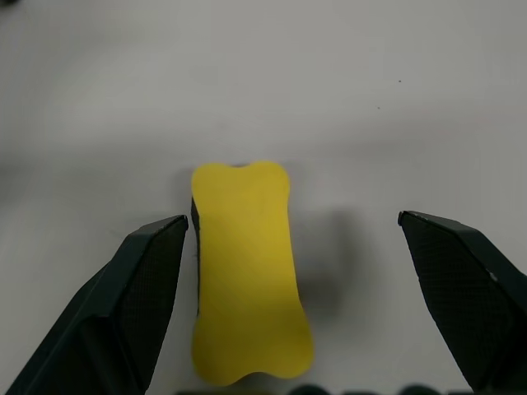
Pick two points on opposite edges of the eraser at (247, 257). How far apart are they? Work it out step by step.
Real span ~ 7.2 cm
Opposite edges: (243, 165), (253, 372)
Span in the image = sqrt((253 - 243)**2 + (372 - 165)**2) = 207 px
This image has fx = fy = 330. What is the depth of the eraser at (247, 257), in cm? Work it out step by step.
Depth = focal length * real span / span in the image = 330 * 7.2 / 207 = 11.5 cm
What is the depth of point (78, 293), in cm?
6.3
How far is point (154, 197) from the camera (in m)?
0.123
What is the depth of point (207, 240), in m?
0.109
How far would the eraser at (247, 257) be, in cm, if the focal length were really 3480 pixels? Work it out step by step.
Depth = focal length * real span / span in the image = 3480 * 7.2 / 207 = 121.0 cm
